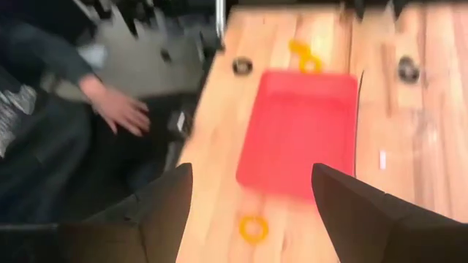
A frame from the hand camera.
Of the orange spring keychain at (300, 48) and the red tray, the more distant from the viewpoint is the orange spring keychain.
The vector from the orange spring keychain at (300, 48) to the red tray at (301, 131) has a length of 233 mm.
The estimated depth of the black spring keychain at (243, 66) from the camera is 598 mm.
